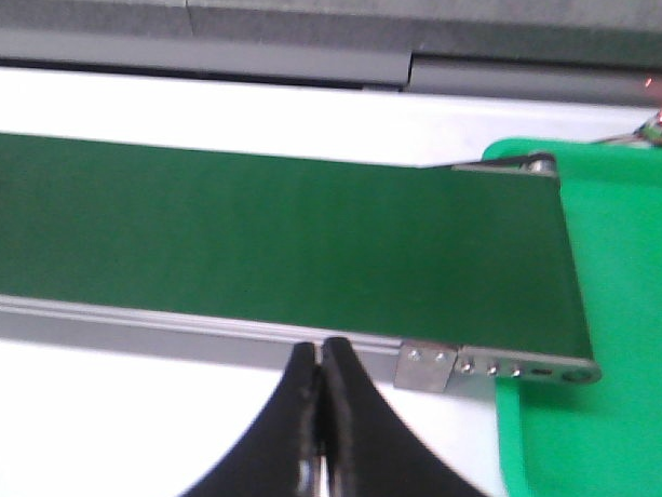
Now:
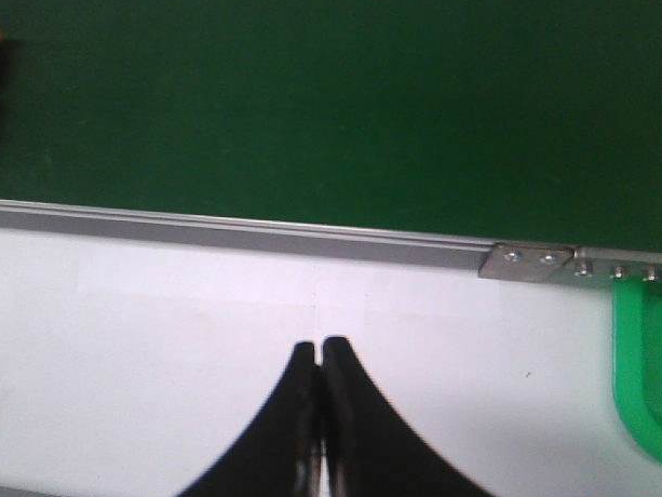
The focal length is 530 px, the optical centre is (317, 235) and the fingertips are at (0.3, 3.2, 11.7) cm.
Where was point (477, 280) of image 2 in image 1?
[395, 391]
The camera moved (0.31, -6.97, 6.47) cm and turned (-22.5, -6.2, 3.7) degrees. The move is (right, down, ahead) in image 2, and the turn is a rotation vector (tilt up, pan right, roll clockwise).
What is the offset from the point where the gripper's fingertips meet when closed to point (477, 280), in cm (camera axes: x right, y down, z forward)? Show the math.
Same point in image 1: (395, 391)
Lens distortion: small
Without the rotation = (395, 391) rotated by (22.5, 6.2, -3.7) degrees = (455, 172)
Parallax in y = 172 - 280 = -108 px
Pixels from centre = 172 - 235 = -63 px
Depth = (focal length × move down - pixels from centre × move ahead) / parallax = (530 × (-6.97) - (-63) × 6.47) / (-108) = (-3694.1 - (-407.61)) / (-108) = -3286.49 / (-108) = 30.4 cm
Right of the camera = (x - centre x) × depth / focal length = (477 - 317) × 30.4 / 530 = 9.2 cm
Down from the camera = (y - centre y) × depth / focal length = (280 - 235) × 30.4 / 530 = 2.6 cm
From the fingertips = (right, down, depth) - fingertips = (9.2, 2.6, 30.4) - (0.3, 3.2, 11.7) = (8.9, -0.6, 18.7) cm
Between the fingers? no
